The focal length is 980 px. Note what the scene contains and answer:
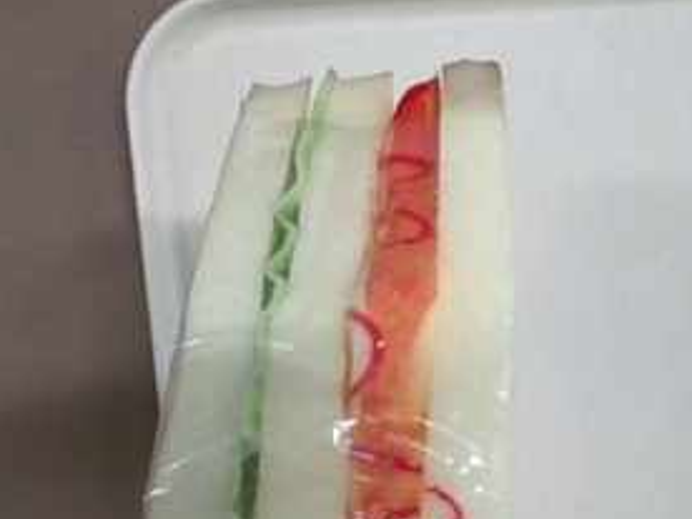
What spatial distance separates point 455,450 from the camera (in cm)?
12.3

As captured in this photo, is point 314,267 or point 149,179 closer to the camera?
point 314,267

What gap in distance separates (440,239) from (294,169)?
2.7cm

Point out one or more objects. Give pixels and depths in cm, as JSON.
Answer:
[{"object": "sandwich", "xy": [339, 505], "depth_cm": 12.0}]

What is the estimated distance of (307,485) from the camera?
4.80 inches

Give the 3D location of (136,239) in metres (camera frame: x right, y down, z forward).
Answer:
(-0.066, -0.006, 0.313)

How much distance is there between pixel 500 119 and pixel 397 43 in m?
0.164

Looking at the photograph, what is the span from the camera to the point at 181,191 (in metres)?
0.309

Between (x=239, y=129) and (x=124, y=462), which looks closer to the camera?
(x=239, y=129)

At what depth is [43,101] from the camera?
31.1cm

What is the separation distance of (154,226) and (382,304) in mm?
186

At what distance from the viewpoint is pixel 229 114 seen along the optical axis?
0.311 meters

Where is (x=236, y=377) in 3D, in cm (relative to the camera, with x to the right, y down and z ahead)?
(-1.5, 1.6, 13.2)

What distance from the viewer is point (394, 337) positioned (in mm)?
130

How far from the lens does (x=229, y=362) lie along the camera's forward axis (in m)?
0.134

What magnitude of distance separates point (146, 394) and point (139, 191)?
64 millimetres

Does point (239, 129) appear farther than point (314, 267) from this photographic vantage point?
Yes

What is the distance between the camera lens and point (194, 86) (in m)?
0.310
